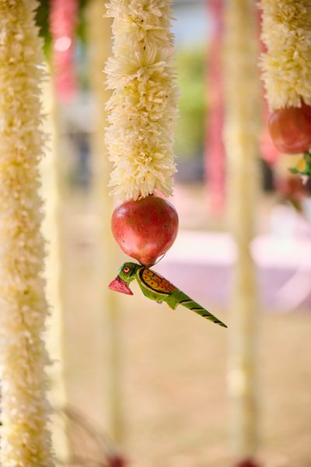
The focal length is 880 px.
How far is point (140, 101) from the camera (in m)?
0.941
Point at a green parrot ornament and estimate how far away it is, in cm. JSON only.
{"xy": [156, 289], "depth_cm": 96.4}
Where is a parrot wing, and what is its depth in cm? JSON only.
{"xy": [155, 282], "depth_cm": 96.7}
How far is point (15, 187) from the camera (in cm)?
106.9
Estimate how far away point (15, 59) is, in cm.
104.0
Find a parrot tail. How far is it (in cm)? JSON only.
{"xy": [200, 310], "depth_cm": 95.0}
